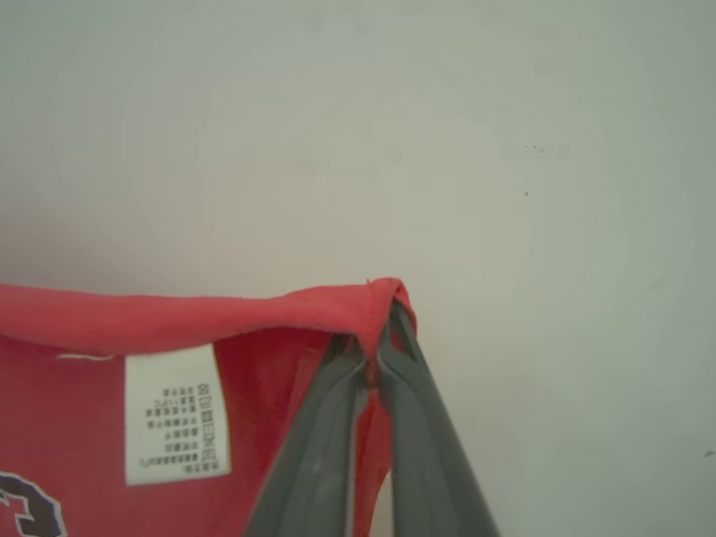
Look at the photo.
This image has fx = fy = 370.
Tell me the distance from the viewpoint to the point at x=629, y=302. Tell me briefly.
26.0 cm or so.

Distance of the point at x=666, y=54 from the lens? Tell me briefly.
Around 22.7 cm.

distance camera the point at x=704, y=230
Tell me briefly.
That's 23.7 cm.

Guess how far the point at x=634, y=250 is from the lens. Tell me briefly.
Around 25.3 cm.

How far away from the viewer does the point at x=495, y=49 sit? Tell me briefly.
Close to 25.4 cm.

